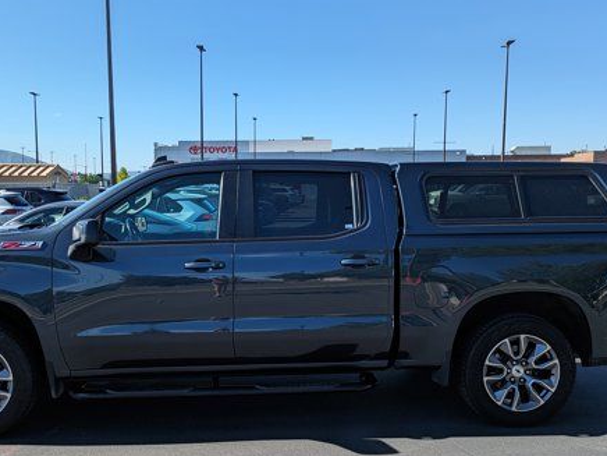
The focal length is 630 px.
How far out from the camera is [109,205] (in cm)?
438

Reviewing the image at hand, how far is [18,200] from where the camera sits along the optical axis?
2167 centimetres

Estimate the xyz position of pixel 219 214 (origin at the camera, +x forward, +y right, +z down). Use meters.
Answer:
(4.46, -0.60, -0.10)

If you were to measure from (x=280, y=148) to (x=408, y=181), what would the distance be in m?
66.8

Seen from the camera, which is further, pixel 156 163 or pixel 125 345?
pixel 156 163

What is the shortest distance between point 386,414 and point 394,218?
1582 mm

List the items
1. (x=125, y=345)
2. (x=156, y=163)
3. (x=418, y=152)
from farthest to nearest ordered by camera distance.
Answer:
(x=418, y=152)
(x=156, y=163)
(x=125, y=345)

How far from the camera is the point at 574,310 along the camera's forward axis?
474 cm

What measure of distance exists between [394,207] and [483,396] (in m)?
1.53

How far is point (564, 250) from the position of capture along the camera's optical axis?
15.2 ft

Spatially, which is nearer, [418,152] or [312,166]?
[312,166]

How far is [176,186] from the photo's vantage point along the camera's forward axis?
4538 millimetres

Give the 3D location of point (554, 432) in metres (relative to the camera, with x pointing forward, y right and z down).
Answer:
(4.62, 1.83, 1.50)

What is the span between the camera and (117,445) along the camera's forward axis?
423 centimetres

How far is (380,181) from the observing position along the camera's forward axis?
15.4 feet

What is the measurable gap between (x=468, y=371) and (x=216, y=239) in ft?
6.80

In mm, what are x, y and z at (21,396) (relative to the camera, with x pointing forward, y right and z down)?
(4184, -1958, 1169)

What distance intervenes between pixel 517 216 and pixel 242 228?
2.06 metres

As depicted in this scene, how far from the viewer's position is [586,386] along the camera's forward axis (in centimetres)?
577

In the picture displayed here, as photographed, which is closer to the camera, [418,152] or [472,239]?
[472,239]

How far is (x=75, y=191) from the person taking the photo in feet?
171

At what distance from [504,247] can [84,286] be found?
9.76 ft

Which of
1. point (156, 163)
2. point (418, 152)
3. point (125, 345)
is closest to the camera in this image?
point (125, 345)
